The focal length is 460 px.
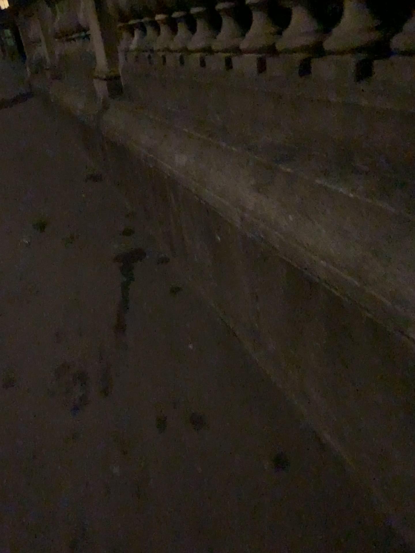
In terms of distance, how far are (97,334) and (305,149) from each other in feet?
4.01

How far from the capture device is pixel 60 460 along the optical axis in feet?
4.95

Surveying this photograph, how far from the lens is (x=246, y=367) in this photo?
68.9 inches

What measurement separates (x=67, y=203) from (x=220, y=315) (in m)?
1.97

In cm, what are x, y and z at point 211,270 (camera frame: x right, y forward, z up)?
(2, 189, 0)

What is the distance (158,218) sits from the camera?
249 cm

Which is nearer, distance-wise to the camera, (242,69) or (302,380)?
(302,380)

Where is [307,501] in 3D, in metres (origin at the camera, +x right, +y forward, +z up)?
(0.28, 1.27, -0.64)

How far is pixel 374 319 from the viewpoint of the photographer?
0.98 meters

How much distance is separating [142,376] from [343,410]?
2.72 ft

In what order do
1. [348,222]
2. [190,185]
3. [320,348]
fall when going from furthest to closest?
[190,185] > [320,348] > [348,222]

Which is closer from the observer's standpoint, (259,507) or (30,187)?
(259,507)

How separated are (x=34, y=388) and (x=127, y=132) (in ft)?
5.11

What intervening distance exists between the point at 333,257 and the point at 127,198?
83.3 inches

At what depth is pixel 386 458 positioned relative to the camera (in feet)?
3.64

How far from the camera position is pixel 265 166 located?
1.41 m

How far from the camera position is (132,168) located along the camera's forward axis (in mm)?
2721

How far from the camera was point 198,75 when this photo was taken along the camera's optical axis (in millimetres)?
2021

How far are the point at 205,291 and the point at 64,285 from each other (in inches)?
33.2

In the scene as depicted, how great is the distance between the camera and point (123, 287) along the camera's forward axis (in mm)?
2365

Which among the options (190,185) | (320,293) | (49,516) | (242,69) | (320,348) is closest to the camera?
(320,293)

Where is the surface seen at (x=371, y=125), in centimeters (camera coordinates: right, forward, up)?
(40, 110, 35)

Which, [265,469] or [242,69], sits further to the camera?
[242,69]
